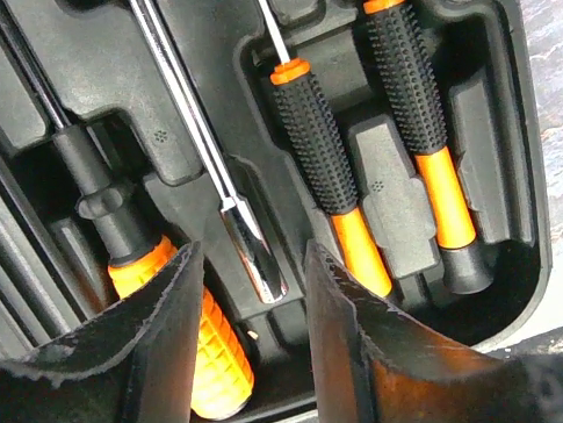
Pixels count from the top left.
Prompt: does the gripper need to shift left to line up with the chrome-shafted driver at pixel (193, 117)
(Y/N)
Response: Y

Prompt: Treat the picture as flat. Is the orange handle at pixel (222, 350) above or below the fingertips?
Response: below

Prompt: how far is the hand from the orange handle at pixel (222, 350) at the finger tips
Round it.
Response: approximately 4 cm

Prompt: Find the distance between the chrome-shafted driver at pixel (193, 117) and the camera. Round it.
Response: approximately 14 cm

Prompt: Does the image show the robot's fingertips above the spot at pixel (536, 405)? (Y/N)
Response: Y

